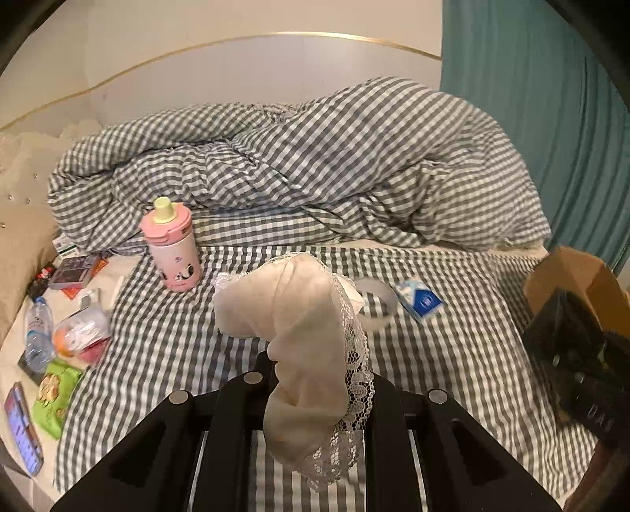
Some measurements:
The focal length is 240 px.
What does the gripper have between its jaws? Cream fabric with lace trim
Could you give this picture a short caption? Robot gripper working above a checked bed
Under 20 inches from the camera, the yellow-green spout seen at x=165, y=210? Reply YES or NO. YES
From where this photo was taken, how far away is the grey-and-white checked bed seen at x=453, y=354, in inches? About 11.1 inches from the camera.
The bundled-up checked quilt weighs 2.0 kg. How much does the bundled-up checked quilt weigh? The quilt weighs 2.0 kg.
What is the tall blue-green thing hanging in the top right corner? It looks like a teal curtain.
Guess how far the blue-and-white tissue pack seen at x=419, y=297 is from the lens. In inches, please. The depth is 13.3 inches.
